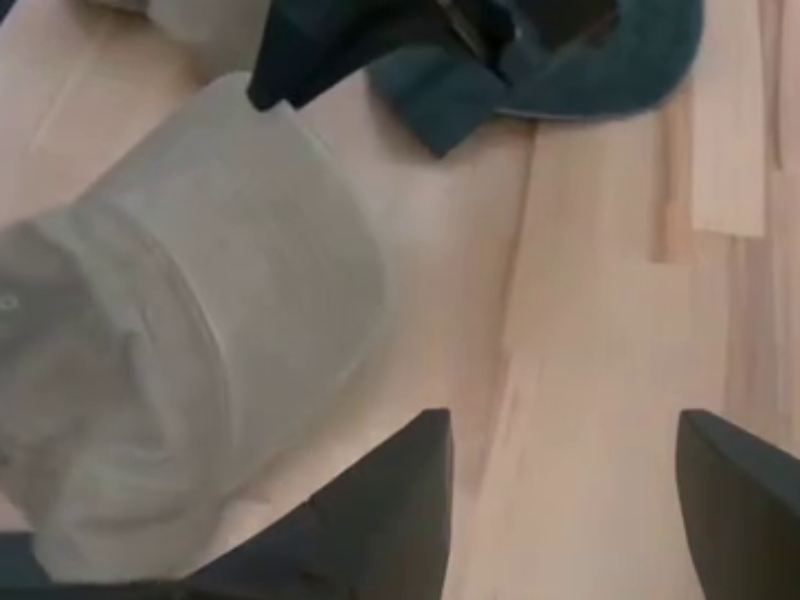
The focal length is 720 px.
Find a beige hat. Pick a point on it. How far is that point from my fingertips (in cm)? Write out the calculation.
Where the fingertips would meet: pixel (575, 439), depth ≈ 10.9 cm
Beige hat: pixel (126, 343), depth ≈ 25.8 cm
Forward = object depth - fingertip depth = 25.8 - 10.9 = 14.9 cm
Right of the fingertips ≈ -14.9 cm
Down from the fingertips ≈ -0.9 cm
Total distance = sqrt(forward^2 + right^2 + down^2) = sqrt(14.9^2 + (-14.9)^2 + (-0.9)^2) = 21.1 cm
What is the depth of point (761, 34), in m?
0.469
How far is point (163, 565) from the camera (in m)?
0.291
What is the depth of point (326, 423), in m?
0.334
